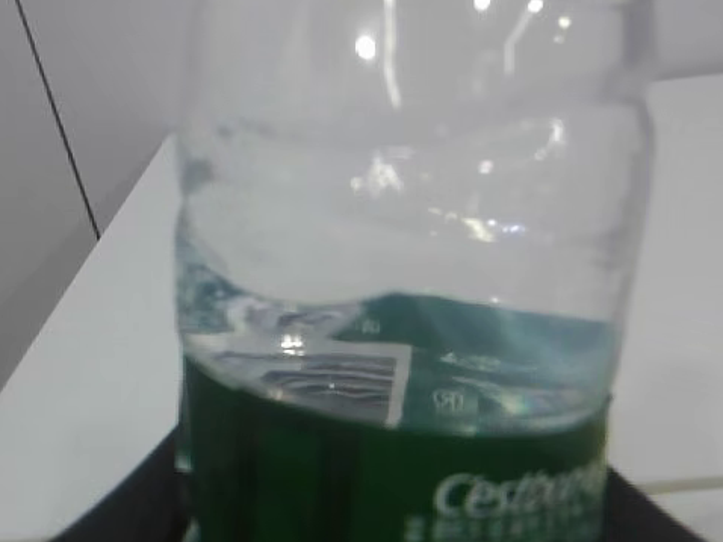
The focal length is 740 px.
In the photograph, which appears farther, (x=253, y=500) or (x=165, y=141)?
(x=165, y=141)

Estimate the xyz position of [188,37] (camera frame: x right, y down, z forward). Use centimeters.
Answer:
(-18.5, -24.9, 79.2)

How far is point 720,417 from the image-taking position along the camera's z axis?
360 millimetres

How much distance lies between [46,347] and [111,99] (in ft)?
1.410

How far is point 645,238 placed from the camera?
517 mm

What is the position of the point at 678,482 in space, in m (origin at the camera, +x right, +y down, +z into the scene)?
(0.138, 0.092, 0.328)

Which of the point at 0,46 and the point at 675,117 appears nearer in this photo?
the point at 675,117

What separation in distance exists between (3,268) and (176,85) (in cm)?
34.5

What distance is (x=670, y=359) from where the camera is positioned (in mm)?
401

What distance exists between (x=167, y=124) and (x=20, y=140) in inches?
6.75

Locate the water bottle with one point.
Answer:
[409,303]

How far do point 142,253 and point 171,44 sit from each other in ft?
1.030

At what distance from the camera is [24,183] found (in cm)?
88.4

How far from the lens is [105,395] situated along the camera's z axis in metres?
0.428

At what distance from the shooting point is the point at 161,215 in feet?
2.108

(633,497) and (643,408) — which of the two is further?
(643,408)

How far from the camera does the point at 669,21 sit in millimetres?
791

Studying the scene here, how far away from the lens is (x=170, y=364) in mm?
449
